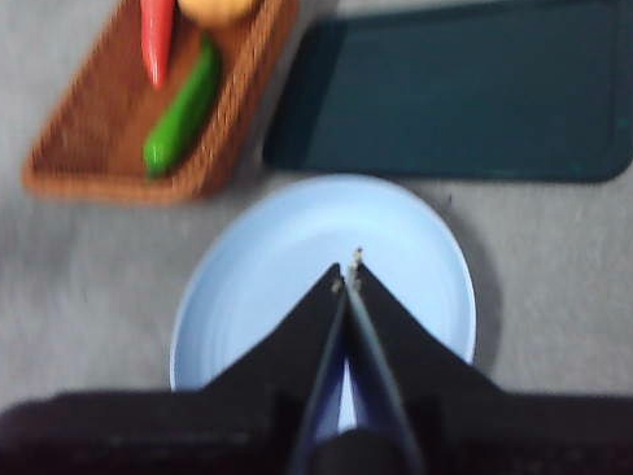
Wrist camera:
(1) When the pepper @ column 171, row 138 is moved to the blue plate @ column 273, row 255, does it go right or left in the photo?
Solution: right
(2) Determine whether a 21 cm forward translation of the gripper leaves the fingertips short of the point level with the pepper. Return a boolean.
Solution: True
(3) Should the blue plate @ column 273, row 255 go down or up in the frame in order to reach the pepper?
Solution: up
